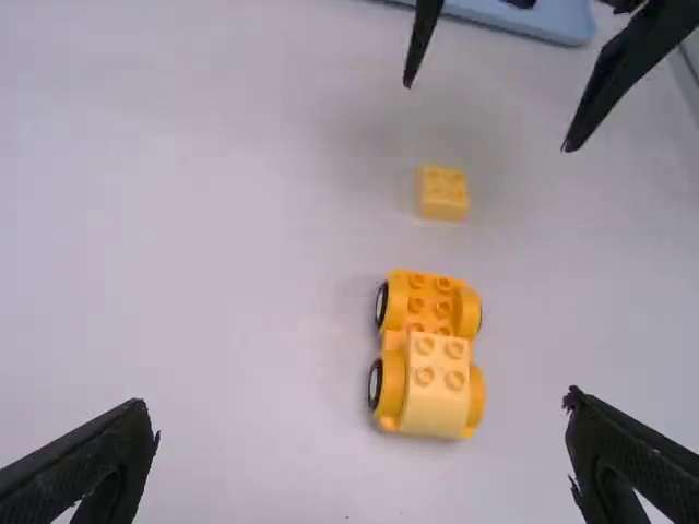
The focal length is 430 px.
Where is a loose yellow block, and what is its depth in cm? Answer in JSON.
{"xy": [445, 191], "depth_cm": 30.9}
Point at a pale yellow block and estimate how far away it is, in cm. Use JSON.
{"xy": [439, 382], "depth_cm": 21.6}
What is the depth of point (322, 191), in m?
0.314
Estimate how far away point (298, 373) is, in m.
0.245
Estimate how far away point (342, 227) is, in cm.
30.1
